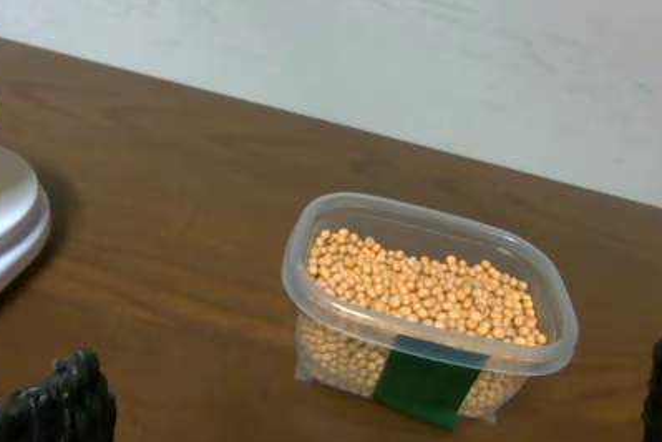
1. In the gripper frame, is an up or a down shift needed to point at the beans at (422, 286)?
Move down.
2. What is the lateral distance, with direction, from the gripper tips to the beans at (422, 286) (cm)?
3.0 cm to the right, approximately.
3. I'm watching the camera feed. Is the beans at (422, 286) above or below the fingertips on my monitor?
In the photo, the beans at (422, 286) is above the fingertips.
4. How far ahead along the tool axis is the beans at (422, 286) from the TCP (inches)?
7.6 in or so.
